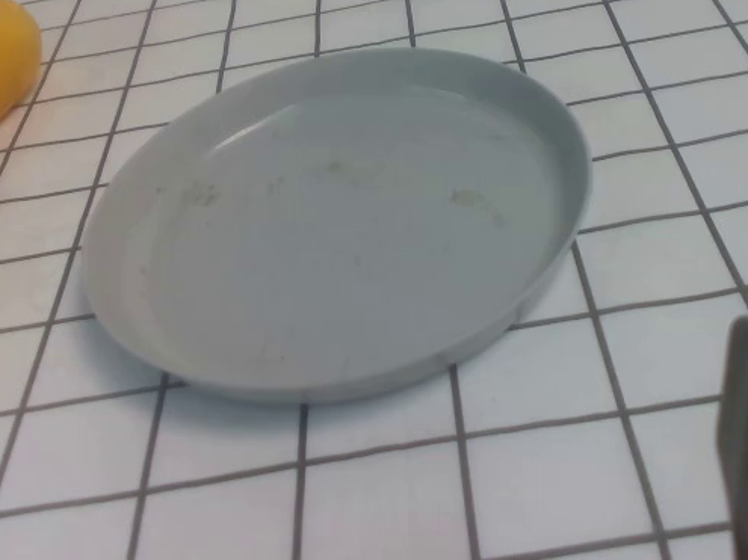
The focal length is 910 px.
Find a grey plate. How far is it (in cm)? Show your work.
Location: (345, 224)
Endpoints: (87, 290), (590, 165)
Span in pixels = sqrt((590 - 87)^2 + (290 - 165)^2) = 518 px
Physical span: about 19.3 cm
Depth = focal length * physical span / span in pixels = 910 * 19.3 / 518 = 33.9 cm
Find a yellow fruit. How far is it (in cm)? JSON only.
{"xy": [2, 30], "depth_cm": 48.2}
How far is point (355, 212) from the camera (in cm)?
37.5
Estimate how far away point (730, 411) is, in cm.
11.9
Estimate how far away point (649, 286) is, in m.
0.320
